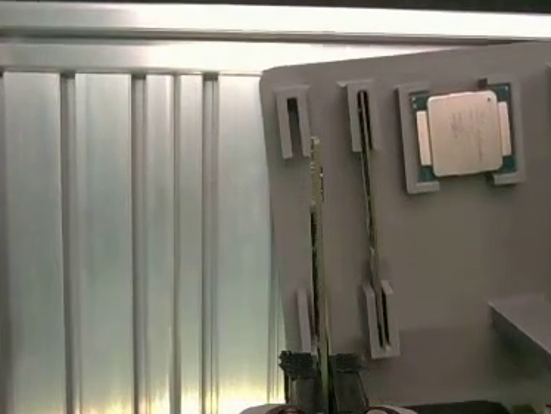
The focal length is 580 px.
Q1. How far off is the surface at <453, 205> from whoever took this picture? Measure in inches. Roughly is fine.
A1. 13 in

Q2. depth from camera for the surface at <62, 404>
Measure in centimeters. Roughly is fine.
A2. 35 cm

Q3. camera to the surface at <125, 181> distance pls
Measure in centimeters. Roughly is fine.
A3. 33 cm

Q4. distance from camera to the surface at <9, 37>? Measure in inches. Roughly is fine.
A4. 13 in

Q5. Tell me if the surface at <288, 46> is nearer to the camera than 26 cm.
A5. No

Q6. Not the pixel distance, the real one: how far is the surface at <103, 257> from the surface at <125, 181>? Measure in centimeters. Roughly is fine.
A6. 5 cm

